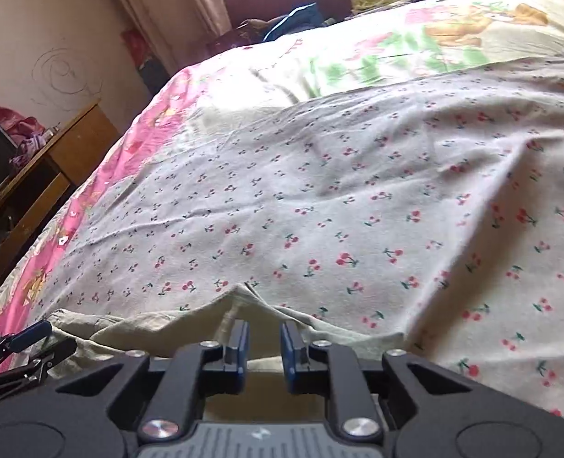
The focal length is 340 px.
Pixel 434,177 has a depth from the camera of 11.0 inches.
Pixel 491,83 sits 13.2 inches from the camera.
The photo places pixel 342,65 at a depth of 22.0 inches.
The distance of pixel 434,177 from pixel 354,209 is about 3.1 inches.
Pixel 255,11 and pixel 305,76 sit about 61.7 inches from each other.
